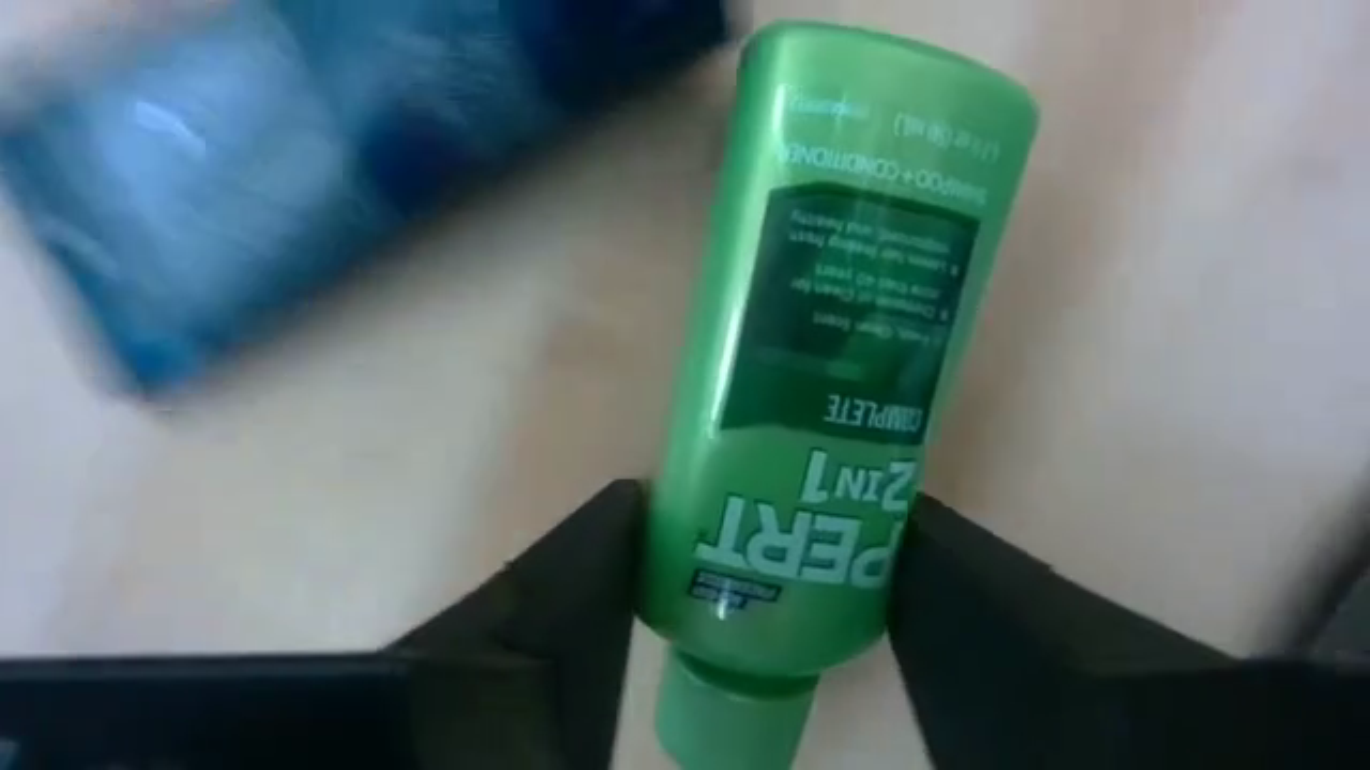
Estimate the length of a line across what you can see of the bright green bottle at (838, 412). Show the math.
True span ≈ 3.1 cm
Endpoints: (676, 379), (930, 431)
Apparent span = √((930 - 676)² + (431 - 379)²) = 259 px
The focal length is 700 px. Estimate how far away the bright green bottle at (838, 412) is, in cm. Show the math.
Depth = focal length × true span / apparent span = 700 × 3.1 / 259 = 8.4 cm
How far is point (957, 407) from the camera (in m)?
0.107
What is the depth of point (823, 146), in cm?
7.3
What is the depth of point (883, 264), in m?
0.075
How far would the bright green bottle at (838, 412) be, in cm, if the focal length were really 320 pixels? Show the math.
Depth = focal length × true span / apparent span = 320 × 3.1 / 259 = 3.8 cm
